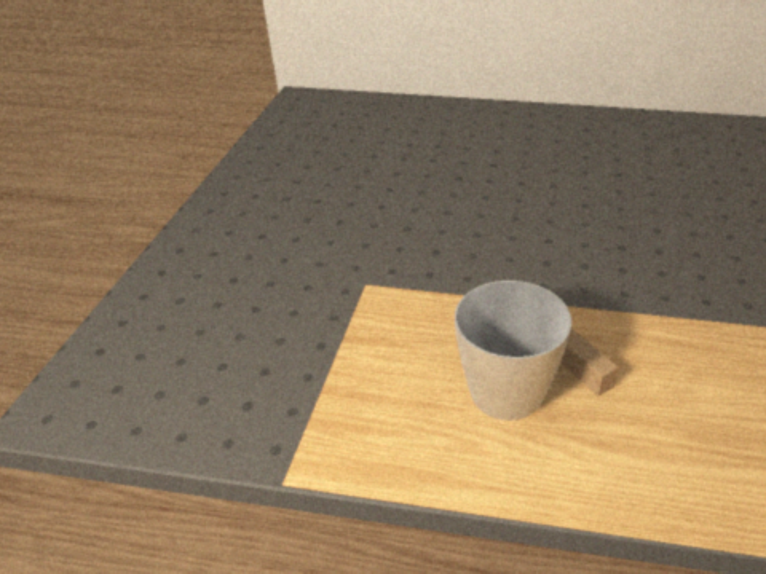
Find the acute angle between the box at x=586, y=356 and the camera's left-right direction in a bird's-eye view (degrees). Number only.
60
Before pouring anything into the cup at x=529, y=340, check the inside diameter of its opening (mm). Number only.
92
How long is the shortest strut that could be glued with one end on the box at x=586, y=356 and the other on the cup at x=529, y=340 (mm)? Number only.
25
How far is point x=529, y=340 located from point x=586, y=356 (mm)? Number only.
54
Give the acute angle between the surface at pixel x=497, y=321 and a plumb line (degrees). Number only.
9
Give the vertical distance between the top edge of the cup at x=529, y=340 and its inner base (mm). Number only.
89
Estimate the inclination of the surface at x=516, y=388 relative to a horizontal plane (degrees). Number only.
81
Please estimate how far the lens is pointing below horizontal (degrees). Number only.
39
